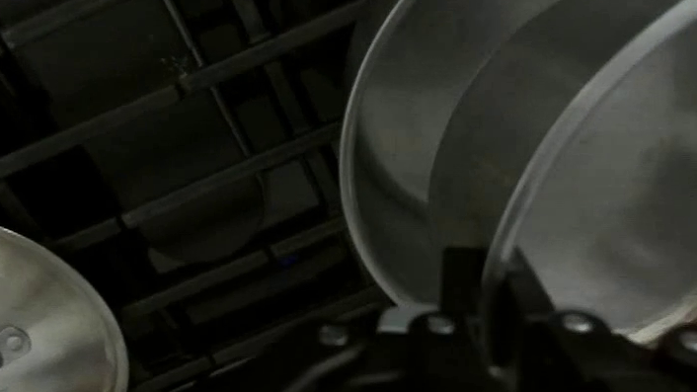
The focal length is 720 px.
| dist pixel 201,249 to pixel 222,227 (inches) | 0.7 |
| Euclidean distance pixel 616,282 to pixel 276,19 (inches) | 8.0 |
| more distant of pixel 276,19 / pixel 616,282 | pixel 276,19 |
